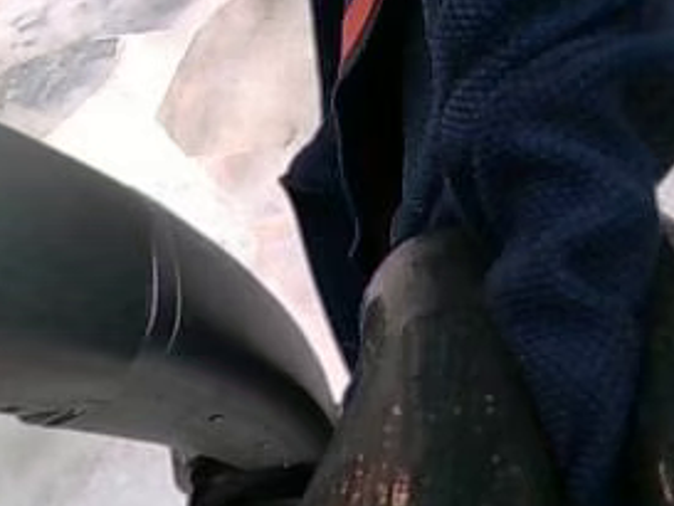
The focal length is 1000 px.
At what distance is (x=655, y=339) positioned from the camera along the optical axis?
0.204 ft

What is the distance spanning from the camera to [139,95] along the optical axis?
1.154 meters

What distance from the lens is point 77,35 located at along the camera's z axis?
1236 millimetres

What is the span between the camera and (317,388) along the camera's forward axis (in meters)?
0.460

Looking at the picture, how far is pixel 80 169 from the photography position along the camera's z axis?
1.113ft

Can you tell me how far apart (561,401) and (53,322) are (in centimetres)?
27.7

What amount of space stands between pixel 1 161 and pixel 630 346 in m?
0.279

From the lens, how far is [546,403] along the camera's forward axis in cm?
6.0

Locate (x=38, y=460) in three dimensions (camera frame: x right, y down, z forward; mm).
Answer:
(-280, 198, 966)

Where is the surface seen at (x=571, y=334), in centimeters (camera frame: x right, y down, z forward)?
(1.5, 0.5, 6.2)

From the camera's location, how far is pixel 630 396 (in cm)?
6.0

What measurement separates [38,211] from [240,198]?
72.0 cm

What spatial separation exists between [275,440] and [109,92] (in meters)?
0.812

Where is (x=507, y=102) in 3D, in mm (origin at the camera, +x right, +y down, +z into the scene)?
(12, -10, 67)

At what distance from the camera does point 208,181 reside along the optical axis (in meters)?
1.057

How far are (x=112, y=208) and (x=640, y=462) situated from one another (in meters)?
0.298

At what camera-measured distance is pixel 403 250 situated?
2.97 inches
